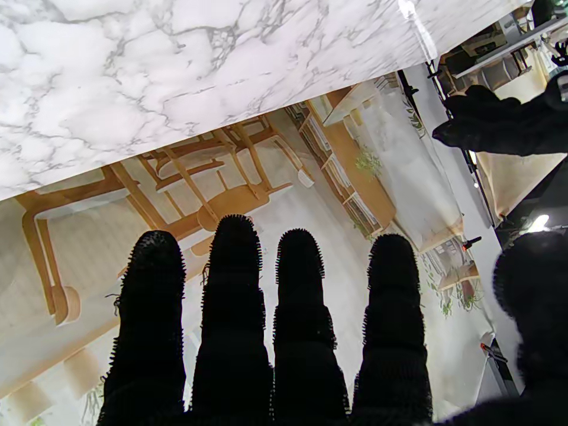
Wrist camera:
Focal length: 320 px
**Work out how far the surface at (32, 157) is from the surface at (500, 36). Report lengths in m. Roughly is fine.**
2.98

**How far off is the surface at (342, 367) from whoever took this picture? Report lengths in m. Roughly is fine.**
0.66

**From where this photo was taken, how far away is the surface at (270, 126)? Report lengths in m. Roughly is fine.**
0.79

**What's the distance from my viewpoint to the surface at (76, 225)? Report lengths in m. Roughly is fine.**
0.47

